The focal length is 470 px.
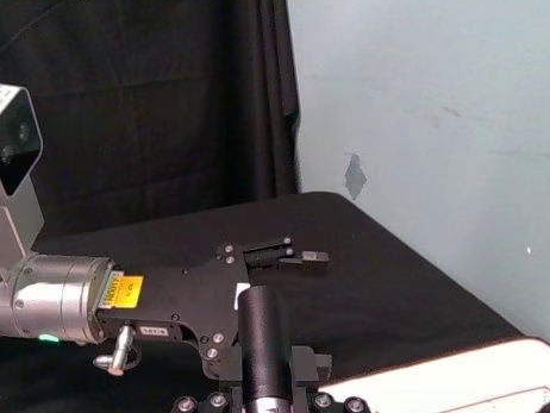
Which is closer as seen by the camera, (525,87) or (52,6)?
(525,87)

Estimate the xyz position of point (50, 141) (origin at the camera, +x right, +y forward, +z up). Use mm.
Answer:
(-392, 794, 115)

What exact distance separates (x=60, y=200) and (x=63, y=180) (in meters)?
0.04

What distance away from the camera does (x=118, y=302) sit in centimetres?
29.6

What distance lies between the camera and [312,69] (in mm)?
833

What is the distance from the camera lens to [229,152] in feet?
3.20

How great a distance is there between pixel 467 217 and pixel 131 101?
0.61 m

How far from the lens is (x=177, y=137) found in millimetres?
911

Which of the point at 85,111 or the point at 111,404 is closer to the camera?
the point at 111,404

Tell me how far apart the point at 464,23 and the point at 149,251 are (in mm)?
482

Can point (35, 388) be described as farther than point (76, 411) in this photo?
Yes

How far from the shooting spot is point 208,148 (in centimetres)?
95.1

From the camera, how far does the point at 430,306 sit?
494 mm

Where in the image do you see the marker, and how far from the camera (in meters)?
[260,369], 0.147 meters

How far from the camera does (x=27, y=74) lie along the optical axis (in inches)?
29.46

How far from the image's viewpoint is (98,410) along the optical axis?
15.29 inches

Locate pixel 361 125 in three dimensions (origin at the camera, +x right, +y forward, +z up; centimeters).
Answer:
(12.6, 70.2, 11.9)

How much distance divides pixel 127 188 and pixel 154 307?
2.087ft
